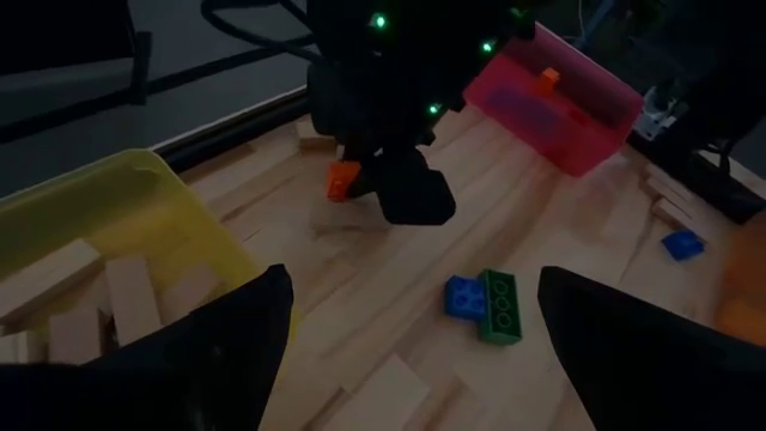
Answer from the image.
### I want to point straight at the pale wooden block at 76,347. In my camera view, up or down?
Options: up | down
down

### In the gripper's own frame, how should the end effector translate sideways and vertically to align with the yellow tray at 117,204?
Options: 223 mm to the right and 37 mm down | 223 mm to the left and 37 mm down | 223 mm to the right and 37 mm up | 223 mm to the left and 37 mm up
223 mm to the left and 37 mm down

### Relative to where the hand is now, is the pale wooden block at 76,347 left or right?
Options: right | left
left

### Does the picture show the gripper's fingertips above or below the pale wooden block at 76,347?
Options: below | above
above

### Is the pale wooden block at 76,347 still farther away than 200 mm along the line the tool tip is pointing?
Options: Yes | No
No

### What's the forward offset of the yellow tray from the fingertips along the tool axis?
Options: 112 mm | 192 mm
192 mm

